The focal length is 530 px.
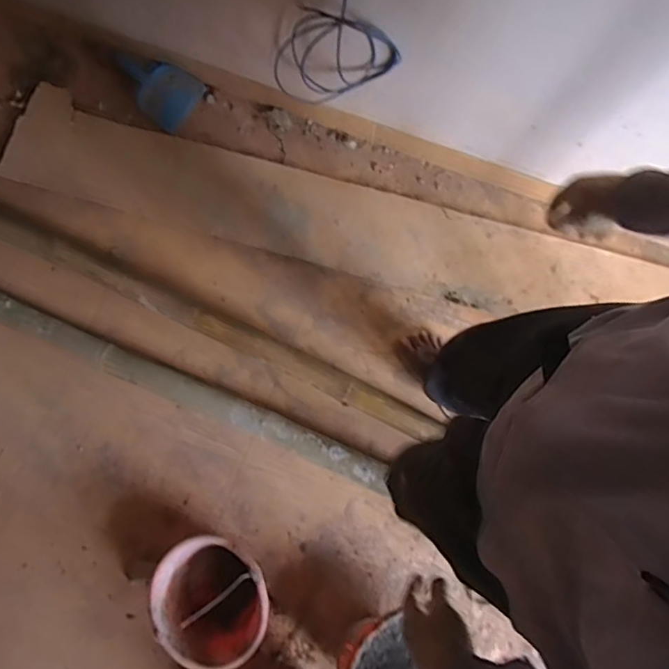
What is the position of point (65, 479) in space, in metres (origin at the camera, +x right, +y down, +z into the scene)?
(-0.651, 0.350, 1.305)

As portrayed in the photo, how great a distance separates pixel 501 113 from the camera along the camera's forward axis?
1.06 metres

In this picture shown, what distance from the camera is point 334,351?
133.7 cm

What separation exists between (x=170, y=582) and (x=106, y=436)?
0.37 metres

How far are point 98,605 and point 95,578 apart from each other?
61 millimetres

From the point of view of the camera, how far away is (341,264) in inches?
52.84

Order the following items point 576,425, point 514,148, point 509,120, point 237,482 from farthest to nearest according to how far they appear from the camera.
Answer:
point 237,482, point 514,148, point 509,120, point 576,425

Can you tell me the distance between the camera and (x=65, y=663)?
1262 mm

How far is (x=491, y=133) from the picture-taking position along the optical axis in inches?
45.14

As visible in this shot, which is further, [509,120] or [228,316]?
[228,316]

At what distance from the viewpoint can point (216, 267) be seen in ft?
4.41

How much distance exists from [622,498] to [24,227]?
4.832ft

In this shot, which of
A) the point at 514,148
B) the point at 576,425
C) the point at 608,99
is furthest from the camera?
the point at 514,148

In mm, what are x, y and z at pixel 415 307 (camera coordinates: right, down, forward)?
(206, -71, 1345)

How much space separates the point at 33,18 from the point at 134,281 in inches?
32.32

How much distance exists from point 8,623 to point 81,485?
331mm

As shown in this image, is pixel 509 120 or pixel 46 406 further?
pixel 46 406

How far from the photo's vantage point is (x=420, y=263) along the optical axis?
134.9 centimetres

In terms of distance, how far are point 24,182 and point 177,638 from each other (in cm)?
115.1

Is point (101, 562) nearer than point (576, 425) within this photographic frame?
No

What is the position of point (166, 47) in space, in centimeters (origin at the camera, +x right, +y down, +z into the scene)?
(-43.0, -73.2, 130.9)

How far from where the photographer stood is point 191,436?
1.31 metres

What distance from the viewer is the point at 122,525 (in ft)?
4.26
